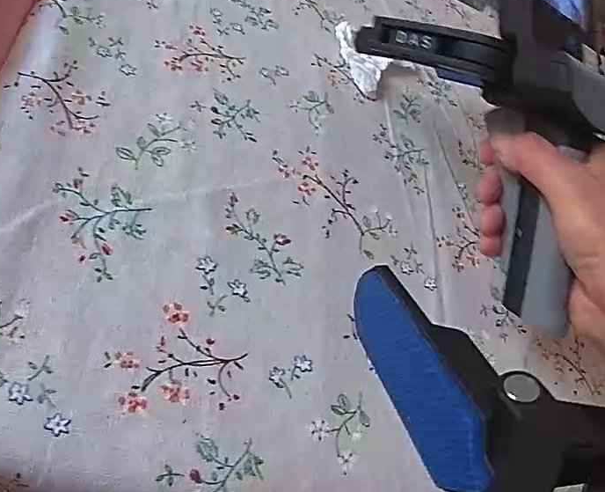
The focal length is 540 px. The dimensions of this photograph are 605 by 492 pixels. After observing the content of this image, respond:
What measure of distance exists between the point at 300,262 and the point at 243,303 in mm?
43

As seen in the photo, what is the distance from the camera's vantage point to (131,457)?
18.8cm

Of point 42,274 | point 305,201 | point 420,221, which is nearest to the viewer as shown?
point 42,274

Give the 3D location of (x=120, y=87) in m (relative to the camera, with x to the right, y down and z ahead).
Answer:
(-0.098, -0.086, 0.275)

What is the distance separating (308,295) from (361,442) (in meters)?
0.078

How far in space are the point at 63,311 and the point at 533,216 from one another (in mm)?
229

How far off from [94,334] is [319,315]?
0.109 meters

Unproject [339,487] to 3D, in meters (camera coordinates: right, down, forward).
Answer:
(0.023, 0.107, 0.225)

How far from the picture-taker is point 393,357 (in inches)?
4.51

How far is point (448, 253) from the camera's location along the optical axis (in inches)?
13.26

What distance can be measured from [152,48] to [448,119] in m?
0.241

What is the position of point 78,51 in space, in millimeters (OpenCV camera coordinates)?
(-124, -108, 270)

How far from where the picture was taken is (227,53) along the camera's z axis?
334 mm

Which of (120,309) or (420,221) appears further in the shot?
(420,221)

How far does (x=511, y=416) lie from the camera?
83mm

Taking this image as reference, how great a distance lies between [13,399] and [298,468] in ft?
0.387

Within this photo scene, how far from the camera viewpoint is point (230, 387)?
224 mm

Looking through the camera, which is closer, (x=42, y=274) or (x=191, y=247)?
(x=42, y=274)

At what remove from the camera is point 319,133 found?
0.336 meters

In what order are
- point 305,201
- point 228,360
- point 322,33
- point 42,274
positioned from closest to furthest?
point 42,274 < point 228,360 < point 305,201 < point 322,33

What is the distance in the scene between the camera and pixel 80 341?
200 millimetres

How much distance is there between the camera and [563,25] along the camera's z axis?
0.246 metres
